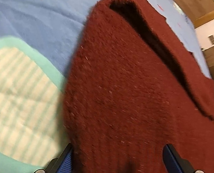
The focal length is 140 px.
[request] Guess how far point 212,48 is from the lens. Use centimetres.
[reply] 162.1 centimetres, roughly.
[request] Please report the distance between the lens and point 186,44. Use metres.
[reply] I'd estimate 0.730 metres.
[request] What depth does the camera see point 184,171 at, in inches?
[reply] That's 2.6 inches.
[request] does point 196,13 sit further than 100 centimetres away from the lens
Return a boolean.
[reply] True
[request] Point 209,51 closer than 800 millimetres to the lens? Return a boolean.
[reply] False
